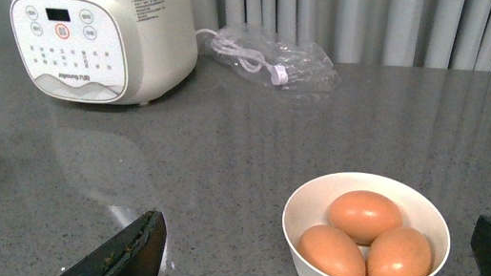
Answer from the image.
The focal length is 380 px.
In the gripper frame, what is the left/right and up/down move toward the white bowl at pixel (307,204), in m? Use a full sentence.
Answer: In gripper coordinates, pointing the fingers straight at the white bowl at pixel (307,204) calls for a shift of 0.012m to the right and 0.128m down.
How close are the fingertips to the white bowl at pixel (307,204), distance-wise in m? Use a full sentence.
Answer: The white bowl is located 0.208m from the end effector's fingertips.
